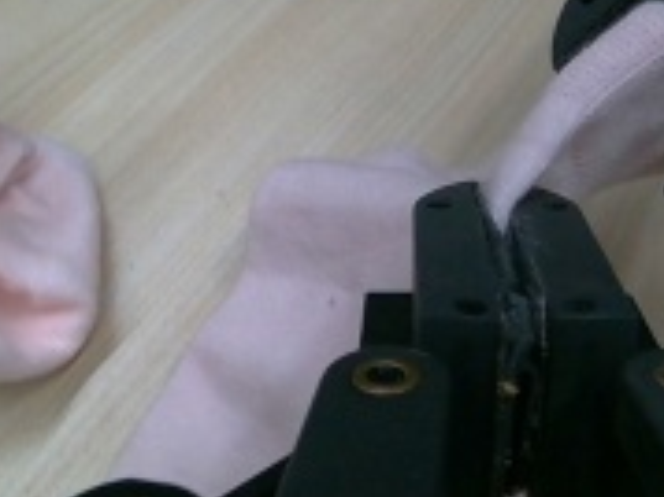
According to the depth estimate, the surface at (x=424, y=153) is 19.0 cm from the camera.
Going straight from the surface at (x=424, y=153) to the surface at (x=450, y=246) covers 9.7 cm.
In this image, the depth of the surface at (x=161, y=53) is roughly 21.1 cm.
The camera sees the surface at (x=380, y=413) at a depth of 6.9 cm.
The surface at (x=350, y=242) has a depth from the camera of 16.3 cm.
